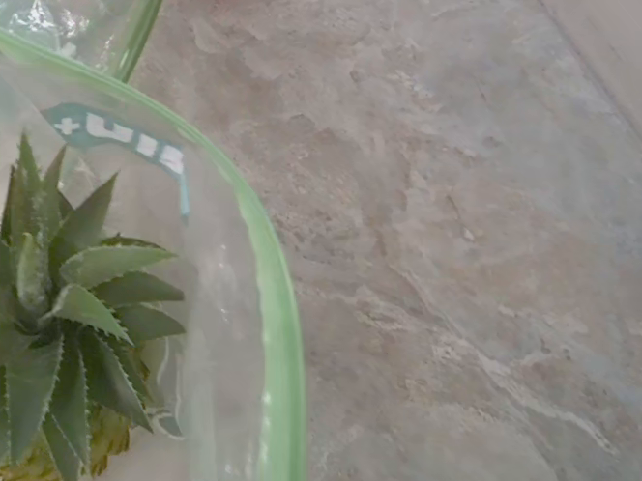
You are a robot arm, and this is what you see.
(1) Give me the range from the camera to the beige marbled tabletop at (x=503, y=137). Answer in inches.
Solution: 23.3 in
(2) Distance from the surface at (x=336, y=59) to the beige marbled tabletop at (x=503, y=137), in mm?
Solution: 140 mm
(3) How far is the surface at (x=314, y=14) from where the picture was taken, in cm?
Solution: 58.0 cm
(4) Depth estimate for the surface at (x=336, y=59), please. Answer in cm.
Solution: 56.9 cm
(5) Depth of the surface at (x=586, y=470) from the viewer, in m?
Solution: 0.516 m
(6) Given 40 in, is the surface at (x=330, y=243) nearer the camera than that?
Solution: yes
